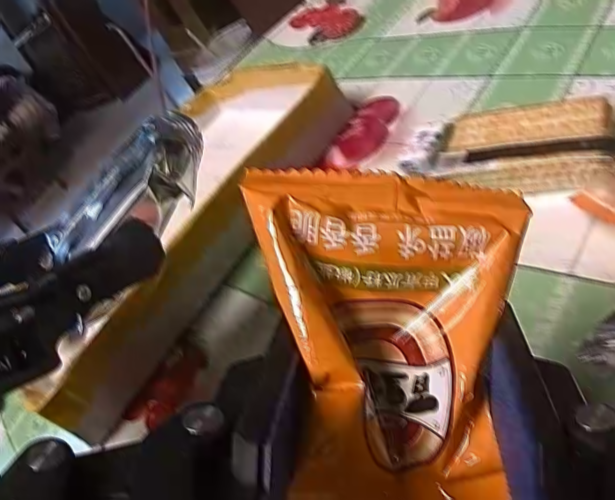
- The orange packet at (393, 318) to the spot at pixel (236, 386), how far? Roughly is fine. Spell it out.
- Thirty-two millimetres.
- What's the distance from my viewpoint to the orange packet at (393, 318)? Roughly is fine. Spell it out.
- One hundred one millimetres.
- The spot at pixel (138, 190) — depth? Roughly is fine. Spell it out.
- One hundred ninety-nine millimetres.
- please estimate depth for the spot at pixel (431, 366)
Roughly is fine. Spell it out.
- One hundred millimetres.
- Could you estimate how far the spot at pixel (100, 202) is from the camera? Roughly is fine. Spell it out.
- Two hundred eleven millimetres.
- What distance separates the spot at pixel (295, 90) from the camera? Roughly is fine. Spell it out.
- Four hundred millimetres.
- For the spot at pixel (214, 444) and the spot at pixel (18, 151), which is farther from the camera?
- The spot at pixel (18, 151).
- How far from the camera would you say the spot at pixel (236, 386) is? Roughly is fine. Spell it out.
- Ninety-three millimetres.
